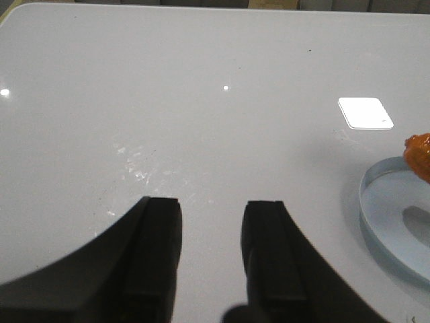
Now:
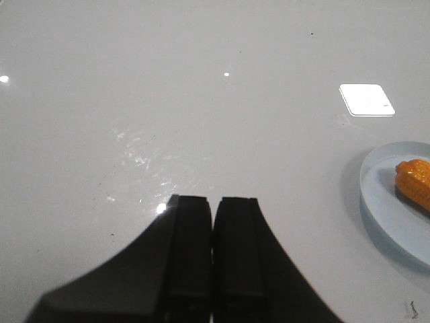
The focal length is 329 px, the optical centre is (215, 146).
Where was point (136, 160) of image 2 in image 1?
[136, 175]
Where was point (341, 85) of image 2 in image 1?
[340, 99]
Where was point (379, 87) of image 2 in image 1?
[378, 100]
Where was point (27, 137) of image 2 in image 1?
[28, 152]
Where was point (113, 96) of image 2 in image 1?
[114, 111]
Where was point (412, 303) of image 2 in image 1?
[413, 318]
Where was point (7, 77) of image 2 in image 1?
[7, 91]
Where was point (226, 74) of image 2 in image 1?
[225, 87]
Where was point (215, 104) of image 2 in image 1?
[215, 119]
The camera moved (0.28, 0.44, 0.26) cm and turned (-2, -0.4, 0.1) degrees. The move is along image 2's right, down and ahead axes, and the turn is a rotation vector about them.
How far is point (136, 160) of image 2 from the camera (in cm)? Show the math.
In image 1: (136, 175)
Lens distortion: small
With the camera's turn undone = (136, 175) rotated by (2, 0.4, -0.1) degrees = (139, 164)
Parallax in y = 164 − 160 = 4 px, too small to triangulate
Depth ≈ 42.8 cm
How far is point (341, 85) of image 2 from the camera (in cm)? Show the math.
In image 1: (340, 99)
Lens distortion: small
With the camera's turn undone = (340, 99) rotated by (2, 0.4, -0.1) degrees = (343, 87)
Parallax in x = 343 − 341 = 2 px, too small to triangulate
Depth ≈ 55.7 cm
